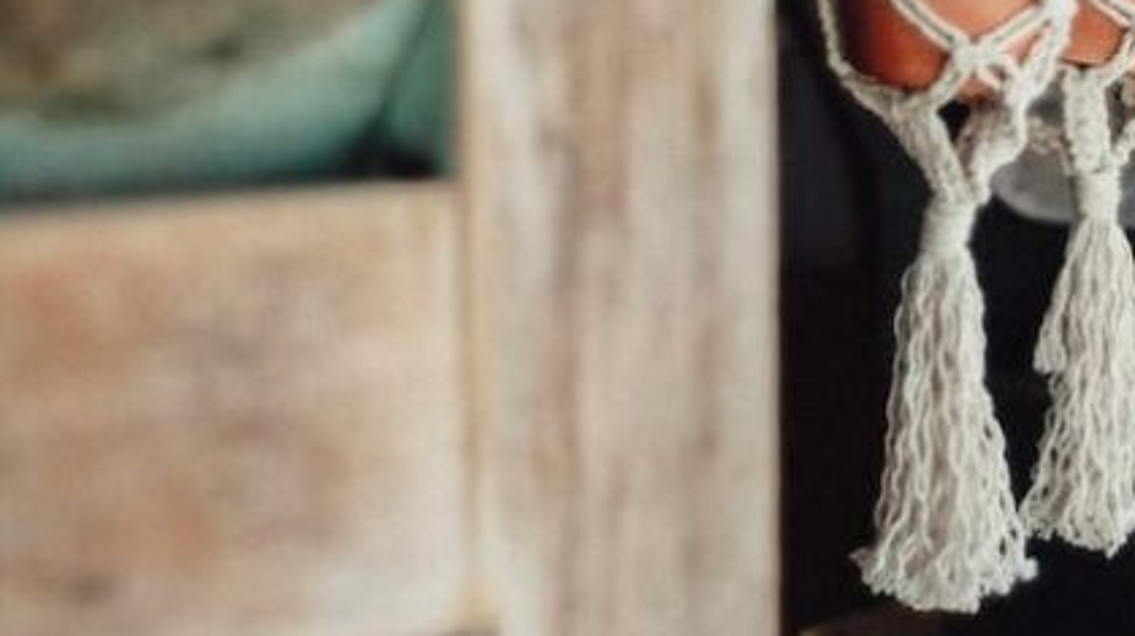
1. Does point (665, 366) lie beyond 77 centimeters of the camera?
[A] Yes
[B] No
[A] Yes
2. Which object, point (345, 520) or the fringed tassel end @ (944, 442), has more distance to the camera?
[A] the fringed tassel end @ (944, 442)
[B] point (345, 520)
[A] the fringed tassel end @ (944, 442)
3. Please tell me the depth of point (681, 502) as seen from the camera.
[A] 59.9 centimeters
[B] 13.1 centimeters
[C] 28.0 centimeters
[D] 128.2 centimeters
[D] 128.2 centimeters
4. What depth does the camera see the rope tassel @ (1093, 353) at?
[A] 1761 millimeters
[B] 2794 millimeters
[A] 1761 millimeters
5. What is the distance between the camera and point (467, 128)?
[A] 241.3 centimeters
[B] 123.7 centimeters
[B] 123.7 centimeters
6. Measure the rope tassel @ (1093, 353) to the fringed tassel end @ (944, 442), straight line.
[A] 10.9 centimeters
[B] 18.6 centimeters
[A] 10.9 centimeters
